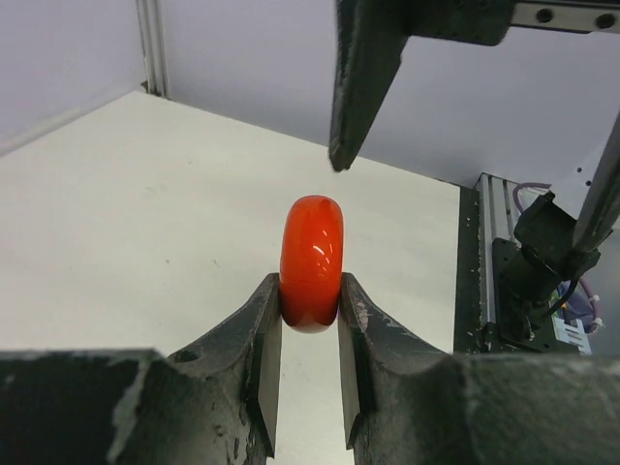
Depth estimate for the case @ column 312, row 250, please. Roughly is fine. Approximately 12 centimeters.
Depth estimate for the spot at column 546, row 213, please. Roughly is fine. Approximately 42 centimeters.
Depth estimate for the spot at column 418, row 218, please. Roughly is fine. Approximately 61 centimeters.
